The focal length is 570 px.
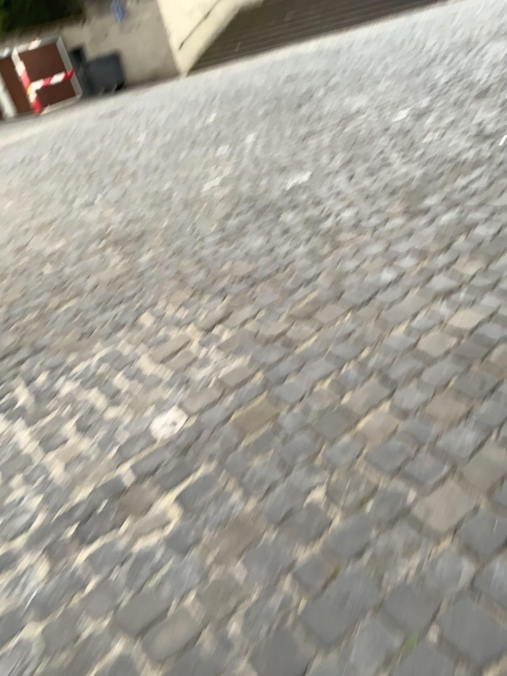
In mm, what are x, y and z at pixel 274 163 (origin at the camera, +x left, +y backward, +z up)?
(-177, -4977, 1515)

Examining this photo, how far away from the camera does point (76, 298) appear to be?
11.8ft

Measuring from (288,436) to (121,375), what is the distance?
1.03m

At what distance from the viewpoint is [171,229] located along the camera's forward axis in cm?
421

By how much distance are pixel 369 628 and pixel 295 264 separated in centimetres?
205

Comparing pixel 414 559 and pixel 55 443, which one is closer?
pixel 414 559

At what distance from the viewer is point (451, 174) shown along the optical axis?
358 centimetres

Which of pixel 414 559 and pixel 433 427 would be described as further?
pixel 433 427

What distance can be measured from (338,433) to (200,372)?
77 centimetres

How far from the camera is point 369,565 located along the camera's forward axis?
4.93 feet

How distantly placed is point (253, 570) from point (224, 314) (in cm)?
149

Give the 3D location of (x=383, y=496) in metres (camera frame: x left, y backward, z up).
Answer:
(-0.38, -1.67, -0.47)

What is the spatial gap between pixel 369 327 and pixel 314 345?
0.81 feet

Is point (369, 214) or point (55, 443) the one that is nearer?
point (55, 443)

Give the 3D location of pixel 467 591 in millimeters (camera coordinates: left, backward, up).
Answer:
(-517, -1374, -620)

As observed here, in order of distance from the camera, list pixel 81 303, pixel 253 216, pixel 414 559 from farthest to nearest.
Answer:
pixel 253 216 → pixel 81 303 → pixel 414 559

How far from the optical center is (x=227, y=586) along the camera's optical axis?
157 centimetres

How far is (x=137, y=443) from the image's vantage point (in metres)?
2.20

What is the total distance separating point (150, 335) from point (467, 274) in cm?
156

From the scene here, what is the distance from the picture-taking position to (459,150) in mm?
3932

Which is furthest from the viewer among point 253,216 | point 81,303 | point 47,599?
point 253,216

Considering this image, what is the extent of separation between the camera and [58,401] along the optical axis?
2678 mm

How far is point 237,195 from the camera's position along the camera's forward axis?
14.6 ft
